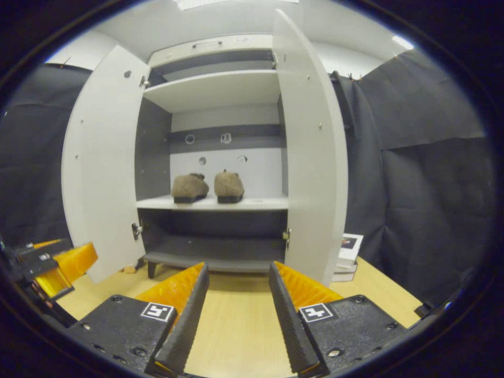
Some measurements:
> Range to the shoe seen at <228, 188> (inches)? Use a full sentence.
In camera coordinates, the shoe seen at <228, 188> has a depth of 16.0 in.
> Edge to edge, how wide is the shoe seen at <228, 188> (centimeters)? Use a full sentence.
A grasp on the shoe seen at <228, 188> requires a jaw opening of about 7.0 cm.
